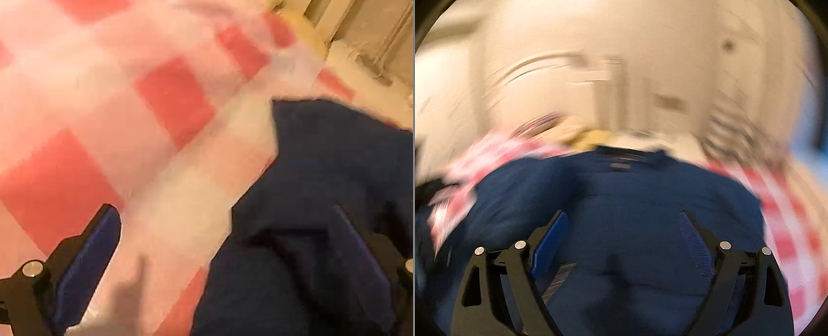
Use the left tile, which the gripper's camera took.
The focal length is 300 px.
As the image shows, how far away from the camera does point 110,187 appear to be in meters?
0.165

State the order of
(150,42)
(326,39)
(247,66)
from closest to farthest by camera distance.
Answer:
(150,42) → (247,66) → (326,39)

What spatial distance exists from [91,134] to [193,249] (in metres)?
0.091

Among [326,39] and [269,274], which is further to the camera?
[326,39]

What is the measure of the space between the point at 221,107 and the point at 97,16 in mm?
127

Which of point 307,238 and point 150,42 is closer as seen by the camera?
point 307,238

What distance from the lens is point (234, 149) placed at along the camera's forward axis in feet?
0.767

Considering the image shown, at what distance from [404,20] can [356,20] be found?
183 mm

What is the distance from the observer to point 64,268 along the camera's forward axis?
0.077 m

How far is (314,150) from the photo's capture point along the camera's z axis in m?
0.198

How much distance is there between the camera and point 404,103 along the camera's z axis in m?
0.780

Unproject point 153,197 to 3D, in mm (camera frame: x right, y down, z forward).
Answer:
(-33, 19, 185)

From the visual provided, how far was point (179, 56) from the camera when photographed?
22.4 cm

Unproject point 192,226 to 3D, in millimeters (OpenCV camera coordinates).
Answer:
(-9, 37, 187)

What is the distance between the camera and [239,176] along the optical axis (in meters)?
0.221

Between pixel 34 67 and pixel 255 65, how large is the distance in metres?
0.214

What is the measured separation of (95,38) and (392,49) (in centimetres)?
105.3

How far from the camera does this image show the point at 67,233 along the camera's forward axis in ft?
0.465

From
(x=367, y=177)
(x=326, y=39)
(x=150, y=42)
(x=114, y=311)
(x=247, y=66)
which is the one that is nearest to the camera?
(x=114, y=311)

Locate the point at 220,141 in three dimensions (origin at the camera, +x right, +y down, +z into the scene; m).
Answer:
(0.011, -0.021, 0.233)

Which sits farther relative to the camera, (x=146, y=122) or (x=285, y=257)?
(x=146, y=122)

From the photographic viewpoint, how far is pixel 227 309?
142mm

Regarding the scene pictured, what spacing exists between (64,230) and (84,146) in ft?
0.157
